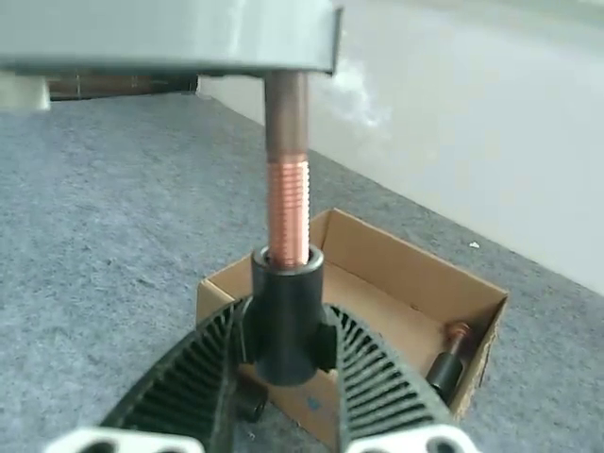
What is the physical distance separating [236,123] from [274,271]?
58.3 centimetres

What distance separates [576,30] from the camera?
0.368 m

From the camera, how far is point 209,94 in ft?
2.373

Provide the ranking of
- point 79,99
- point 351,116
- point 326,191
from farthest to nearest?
point 79,99 → point 351,116 → point 326,191

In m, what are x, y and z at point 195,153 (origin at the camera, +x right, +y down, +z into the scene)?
(-0.146, -0.092, 0.533)

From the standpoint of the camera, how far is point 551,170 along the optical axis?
1.357 feet

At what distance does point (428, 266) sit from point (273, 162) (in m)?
0.246

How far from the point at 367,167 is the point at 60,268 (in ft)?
1.201

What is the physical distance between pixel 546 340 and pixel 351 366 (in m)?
0.313

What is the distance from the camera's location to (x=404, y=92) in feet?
1.607

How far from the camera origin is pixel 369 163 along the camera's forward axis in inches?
21.63

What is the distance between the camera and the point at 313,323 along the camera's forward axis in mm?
112

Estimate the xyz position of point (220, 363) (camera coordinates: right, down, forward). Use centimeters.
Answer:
(-2.0, 3.0, 9.4)

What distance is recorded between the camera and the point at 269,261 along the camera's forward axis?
109mm

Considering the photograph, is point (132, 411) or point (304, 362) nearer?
point (132, 411)

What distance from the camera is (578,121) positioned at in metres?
0.387

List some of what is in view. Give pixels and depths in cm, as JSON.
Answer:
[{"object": "sleeve", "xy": [285, 284], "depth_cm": 10.4}]

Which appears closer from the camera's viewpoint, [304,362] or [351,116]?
[304,362]
